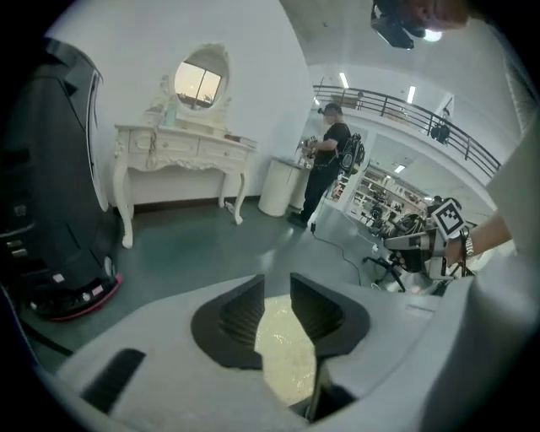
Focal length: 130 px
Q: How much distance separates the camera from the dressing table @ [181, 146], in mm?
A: Its depth is about 594 mm.
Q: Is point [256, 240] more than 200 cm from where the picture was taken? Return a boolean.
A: False
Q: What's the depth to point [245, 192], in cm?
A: About 114.0 cm from the camera.
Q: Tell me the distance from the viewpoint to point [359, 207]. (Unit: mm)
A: Around 3034 mm.
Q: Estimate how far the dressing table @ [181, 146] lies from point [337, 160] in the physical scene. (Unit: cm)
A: Straight line: 136.8 cm.
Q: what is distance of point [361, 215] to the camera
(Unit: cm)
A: About 304.0 cm from the camera.
